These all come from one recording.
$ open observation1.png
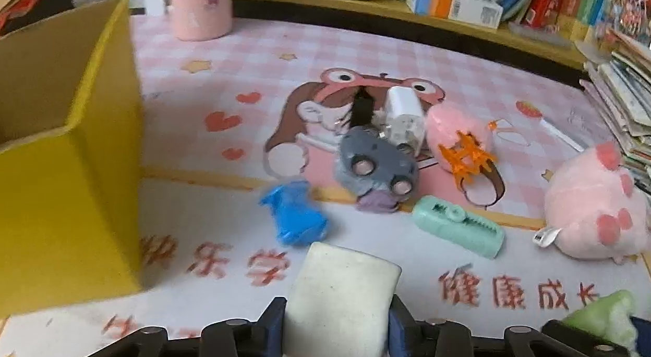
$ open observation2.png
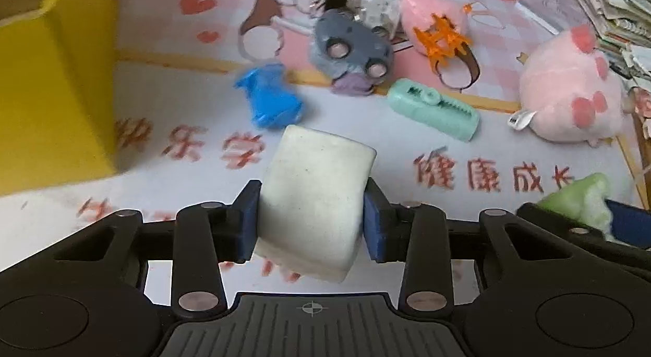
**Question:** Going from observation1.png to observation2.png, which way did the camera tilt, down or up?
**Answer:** Down.

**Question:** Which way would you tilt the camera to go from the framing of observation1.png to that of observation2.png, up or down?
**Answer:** Down.

